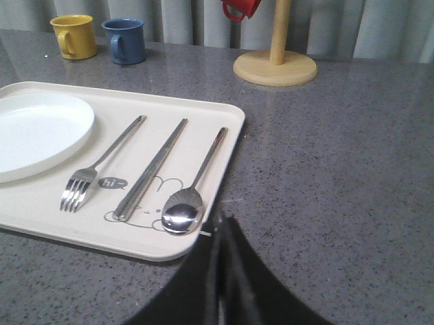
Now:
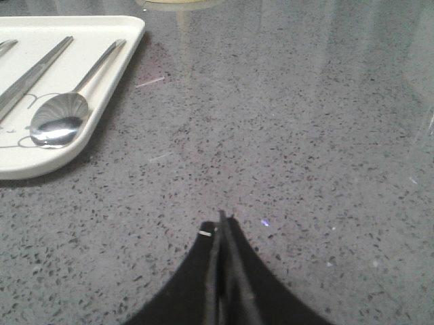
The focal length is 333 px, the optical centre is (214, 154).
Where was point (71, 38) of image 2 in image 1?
[186, 120]
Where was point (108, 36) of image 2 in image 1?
[216, 121]
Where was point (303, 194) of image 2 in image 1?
[359, 323]
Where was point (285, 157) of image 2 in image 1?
[350, 282]
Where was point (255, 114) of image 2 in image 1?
[329, 231]
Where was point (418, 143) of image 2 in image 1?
out of view
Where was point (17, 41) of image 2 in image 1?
[146, 117]
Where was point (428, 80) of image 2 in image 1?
out of view
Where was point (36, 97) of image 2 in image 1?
[163, 181]
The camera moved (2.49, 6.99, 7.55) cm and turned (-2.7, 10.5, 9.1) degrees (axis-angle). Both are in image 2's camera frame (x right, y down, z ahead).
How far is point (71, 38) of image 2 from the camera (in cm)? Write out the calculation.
Same point in image 1: (186, 120)
Lens distortion: small
Without the rotation = (186, 120) rotated by (2.7, -10.5, -9.1) degrees = (116, 113)
Shift in y = 113 - 38 = 75 px
Pixels from centre = 113 - 154 = -41 px
Depth = (focal length · move down - pixels from centre · move ahead) / shift = (333 · 6.99 - (-41) · 7.55) / 75 = (2327.67 - (-309.55)) / 75 = 2637.22 / 75 = 35.2 cm
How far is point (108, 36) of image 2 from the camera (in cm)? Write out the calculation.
Same point in image 1: (216, 121)
Lens distortion: small
Without the rotation = (216, 121) rotated by (2.7, -10.5, -9.1) degrees = (148, 109)
Shift in y = 109 - 36 = 73 px
Pixels from centre = 109 - 154 = -45 px
Depth = (focal length · move down - pixels from centre · move ahead) / shift = (333 · 6.99 - (-45) · 7.55) / 73 = (2327.67 - (-339.75)) / 73 = 2667.42 / 73 = 36.5 cm
